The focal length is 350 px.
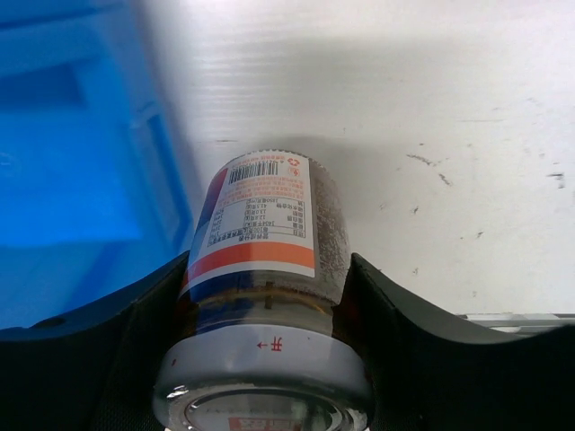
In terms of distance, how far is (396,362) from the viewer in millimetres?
81

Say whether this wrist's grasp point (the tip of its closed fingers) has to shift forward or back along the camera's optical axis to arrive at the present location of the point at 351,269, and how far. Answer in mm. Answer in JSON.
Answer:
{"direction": "back", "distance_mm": 21}

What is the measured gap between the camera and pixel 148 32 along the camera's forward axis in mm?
169

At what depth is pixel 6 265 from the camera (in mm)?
234

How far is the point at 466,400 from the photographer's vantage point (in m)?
0.056

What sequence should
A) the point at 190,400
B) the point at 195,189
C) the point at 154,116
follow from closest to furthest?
the point at 190,400
the point at 154,116
the point at 195,189

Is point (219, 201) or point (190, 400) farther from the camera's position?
point (219, 201)

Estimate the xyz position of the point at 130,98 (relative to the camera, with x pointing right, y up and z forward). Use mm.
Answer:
(-63, 49, 139)

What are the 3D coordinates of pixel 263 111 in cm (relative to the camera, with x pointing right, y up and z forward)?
(-1.3, 5.9, 19.1)

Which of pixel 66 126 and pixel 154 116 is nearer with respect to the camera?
pixel 154 116

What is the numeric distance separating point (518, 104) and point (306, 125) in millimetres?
113

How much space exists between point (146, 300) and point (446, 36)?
0.174 meters

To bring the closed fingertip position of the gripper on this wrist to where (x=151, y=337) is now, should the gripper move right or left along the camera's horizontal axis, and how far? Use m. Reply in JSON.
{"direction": "left", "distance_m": 0.031}

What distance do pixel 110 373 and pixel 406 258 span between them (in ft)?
0.708

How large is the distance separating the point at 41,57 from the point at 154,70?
0.076 meters

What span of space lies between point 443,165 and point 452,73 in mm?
53

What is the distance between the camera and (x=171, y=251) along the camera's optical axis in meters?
0.183

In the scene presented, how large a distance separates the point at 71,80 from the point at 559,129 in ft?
0.868

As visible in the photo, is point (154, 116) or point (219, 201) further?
point (154, 116)

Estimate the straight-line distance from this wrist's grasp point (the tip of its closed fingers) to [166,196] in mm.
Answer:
68

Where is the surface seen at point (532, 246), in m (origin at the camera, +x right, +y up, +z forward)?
(0.170, -0.018, 0.242)

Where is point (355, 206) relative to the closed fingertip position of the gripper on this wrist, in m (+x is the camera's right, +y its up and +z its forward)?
(0.050, 0.026, 0.078)

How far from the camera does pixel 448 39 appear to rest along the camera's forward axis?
0.549 ft

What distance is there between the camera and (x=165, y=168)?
0.576ft

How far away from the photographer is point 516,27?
164 millimetres

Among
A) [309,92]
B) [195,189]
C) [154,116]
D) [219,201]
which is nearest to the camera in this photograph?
[219,201]

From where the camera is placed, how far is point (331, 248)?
0.371ft
